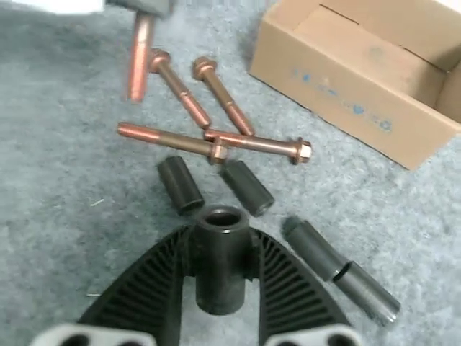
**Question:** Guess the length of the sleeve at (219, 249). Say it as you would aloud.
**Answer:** four centimetres

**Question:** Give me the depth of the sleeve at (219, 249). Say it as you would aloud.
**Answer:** eleven centimetres

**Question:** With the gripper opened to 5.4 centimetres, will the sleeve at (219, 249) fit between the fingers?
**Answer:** yes

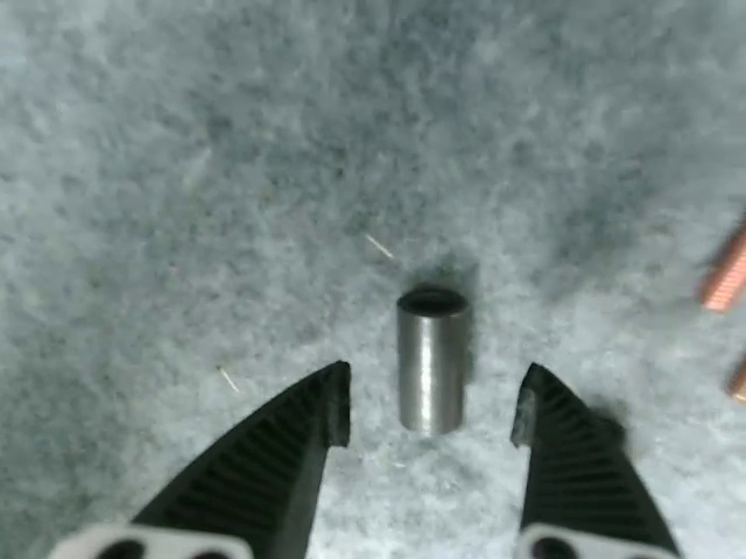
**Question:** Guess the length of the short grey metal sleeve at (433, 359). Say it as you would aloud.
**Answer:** four centimetres

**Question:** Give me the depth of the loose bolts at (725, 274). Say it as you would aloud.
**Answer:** fourteen centimetres

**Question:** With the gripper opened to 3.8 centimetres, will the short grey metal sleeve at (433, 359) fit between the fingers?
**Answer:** yes

